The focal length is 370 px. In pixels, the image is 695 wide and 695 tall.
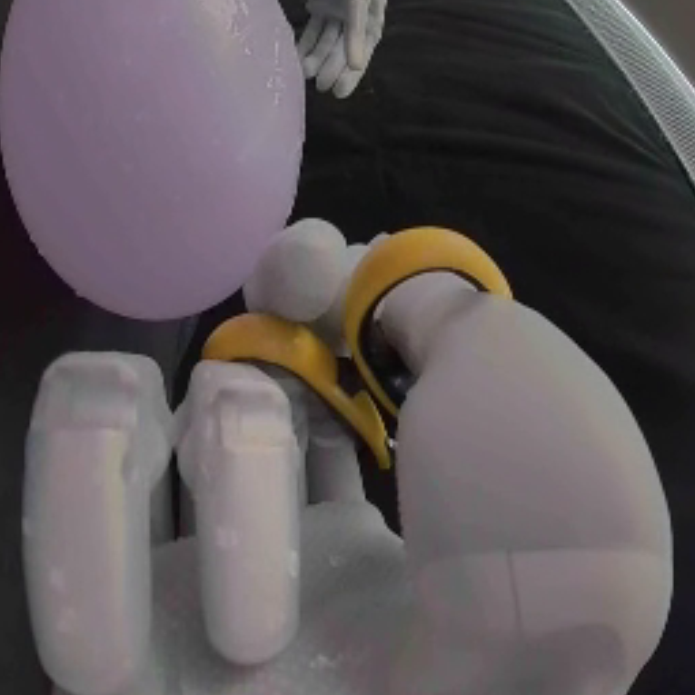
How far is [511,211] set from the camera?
0.885 metres

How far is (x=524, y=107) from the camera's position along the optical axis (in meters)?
1.069

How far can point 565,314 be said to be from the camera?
2.561 ft

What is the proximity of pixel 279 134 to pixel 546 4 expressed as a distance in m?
2.294

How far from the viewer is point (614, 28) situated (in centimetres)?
125.7

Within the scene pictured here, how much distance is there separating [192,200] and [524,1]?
2.205 m

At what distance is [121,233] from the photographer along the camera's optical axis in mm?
129

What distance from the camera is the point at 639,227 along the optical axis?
35.94 inches

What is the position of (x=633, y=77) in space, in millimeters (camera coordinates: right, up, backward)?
(1341, 1006, -1215)

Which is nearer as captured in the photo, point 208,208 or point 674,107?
point 208,208

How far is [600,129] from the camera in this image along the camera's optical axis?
3.544ft

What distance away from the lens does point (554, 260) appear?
2.753 feet

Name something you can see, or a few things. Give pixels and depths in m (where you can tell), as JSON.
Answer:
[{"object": "yellow-handled scissors", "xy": [363, 342]}, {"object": "lilac balloon", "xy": [153, 94], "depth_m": 0.105}]

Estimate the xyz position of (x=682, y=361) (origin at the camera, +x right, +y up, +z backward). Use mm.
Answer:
(920, -42, -757)

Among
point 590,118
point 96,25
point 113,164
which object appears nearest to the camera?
point 96,25

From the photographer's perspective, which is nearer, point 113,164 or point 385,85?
point 113,164

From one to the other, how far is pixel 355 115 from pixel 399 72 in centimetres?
26.8

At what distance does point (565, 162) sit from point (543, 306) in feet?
1.652
